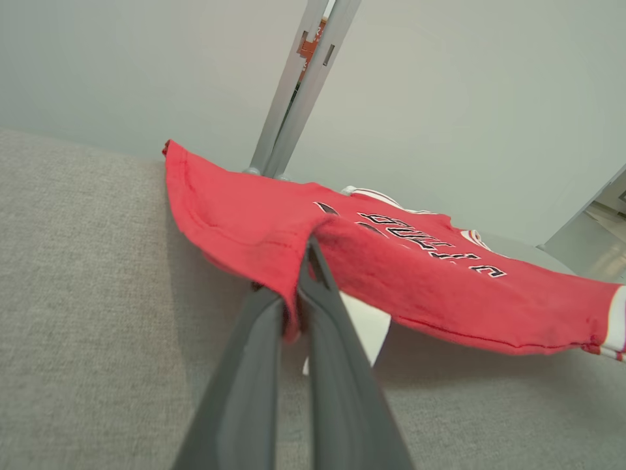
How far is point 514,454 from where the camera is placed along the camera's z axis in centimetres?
19.9

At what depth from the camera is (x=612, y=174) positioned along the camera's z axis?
0.968 m

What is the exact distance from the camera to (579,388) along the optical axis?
11.26 inches

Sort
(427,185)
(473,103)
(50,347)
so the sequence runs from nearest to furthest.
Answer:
(50,347)
(473,103)
(427,185)

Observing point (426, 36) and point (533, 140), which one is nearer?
point (426, 36)

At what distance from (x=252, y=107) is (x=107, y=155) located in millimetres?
342

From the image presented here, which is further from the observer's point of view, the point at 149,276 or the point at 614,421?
the point at 614,421

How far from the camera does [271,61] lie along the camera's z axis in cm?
51.3

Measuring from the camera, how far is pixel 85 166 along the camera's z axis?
9.26 inches

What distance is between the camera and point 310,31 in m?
0.502

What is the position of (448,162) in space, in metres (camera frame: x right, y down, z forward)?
(0.317, -0.172, 0.765)

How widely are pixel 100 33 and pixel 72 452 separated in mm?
532

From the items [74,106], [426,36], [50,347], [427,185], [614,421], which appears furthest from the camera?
[427,185]

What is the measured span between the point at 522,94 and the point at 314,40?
48.7 cm

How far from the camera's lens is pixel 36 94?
0.437m

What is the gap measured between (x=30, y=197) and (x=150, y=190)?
0.078 meters

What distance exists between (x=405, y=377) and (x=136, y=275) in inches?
6.86

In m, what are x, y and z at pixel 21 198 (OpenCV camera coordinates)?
(-0.184, -0.023, 0.179)

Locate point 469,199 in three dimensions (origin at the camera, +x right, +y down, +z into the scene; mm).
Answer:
(414, -95, 870)

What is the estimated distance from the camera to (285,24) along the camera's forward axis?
1.586ft

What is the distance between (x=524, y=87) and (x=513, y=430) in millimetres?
725

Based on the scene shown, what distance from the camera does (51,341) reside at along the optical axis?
0.426 ft
